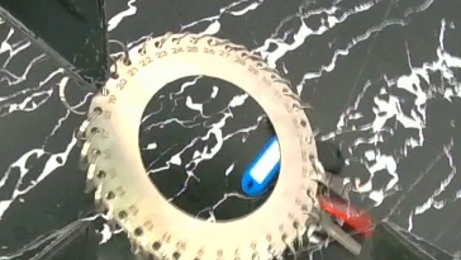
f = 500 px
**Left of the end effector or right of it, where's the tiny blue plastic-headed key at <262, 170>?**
right

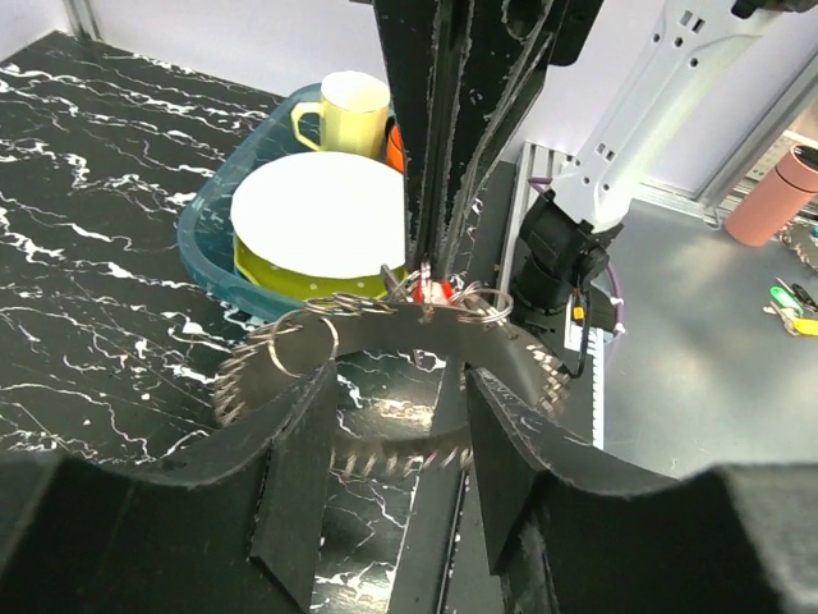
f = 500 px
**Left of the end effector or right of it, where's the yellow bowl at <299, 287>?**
left

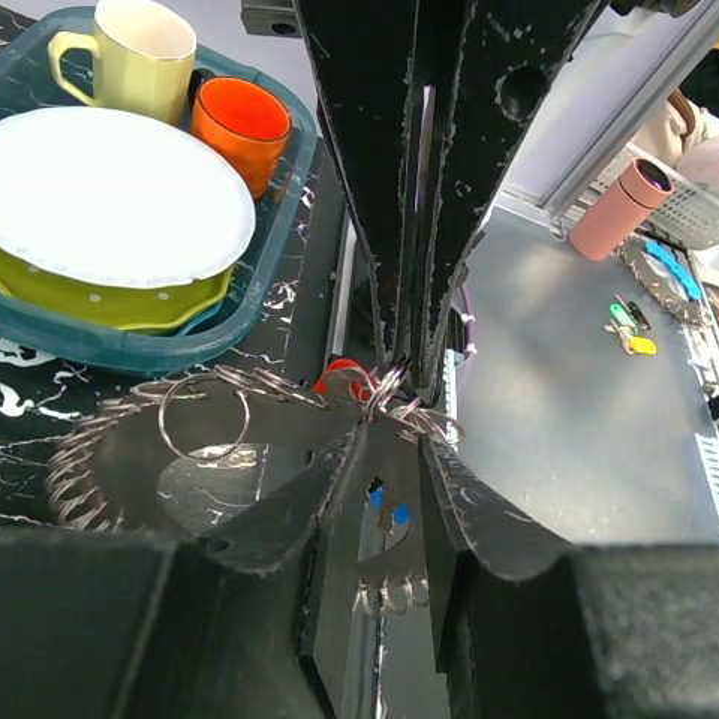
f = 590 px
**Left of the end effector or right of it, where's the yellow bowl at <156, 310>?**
left

